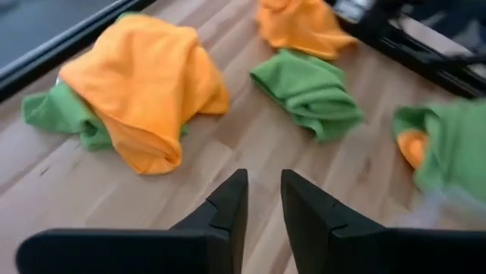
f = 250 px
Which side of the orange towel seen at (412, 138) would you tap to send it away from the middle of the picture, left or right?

left

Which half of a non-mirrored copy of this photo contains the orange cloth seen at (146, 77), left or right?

left

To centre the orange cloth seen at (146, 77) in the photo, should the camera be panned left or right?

left

